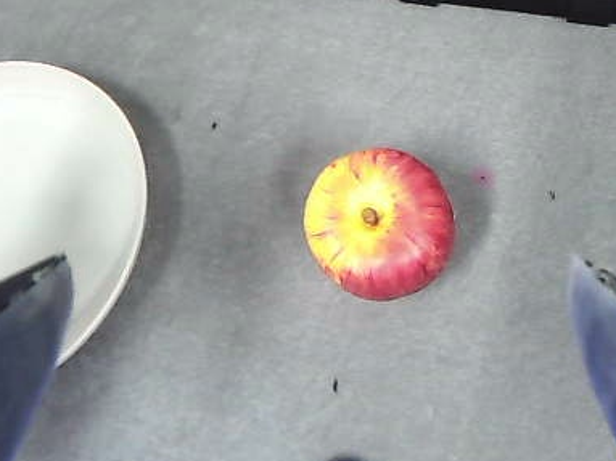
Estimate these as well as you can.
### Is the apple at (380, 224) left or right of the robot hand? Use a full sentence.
To bring the tool in line with the apple at (380, 224), nudge it right.

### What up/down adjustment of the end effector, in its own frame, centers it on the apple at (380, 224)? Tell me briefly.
Move 0.084 metres down.

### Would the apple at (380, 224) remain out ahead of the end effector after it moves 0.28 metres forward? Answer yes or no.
No

